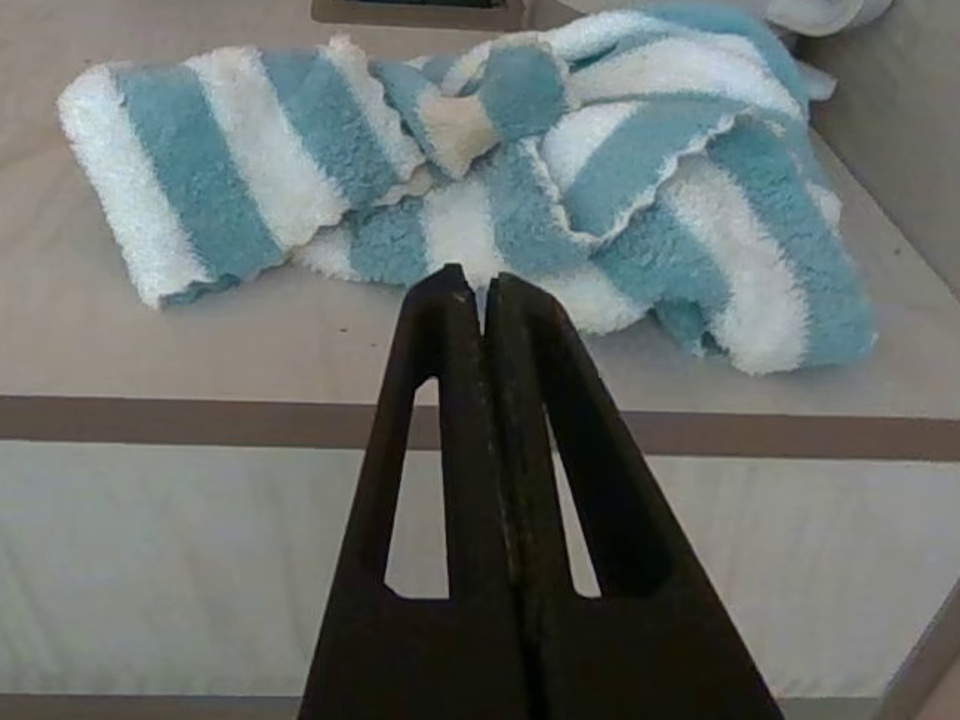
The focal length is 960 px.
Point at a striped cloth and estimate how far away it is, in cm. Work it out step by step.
Position in the image: (582, 159)
Edges: (121, 246), (824, 179)
Apparent span = sqrt((824 - 121)^2 + (246 - 179)^2) = 706 px
Actual span: about 27.1 cm
Distance = focal length * actual span / apparent span = 960 * 27.1 / 706 = 36.8 cm
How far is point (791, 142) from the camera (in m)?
0.362
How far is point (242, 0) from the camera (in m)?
0.649
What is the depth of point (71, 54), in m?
0.563
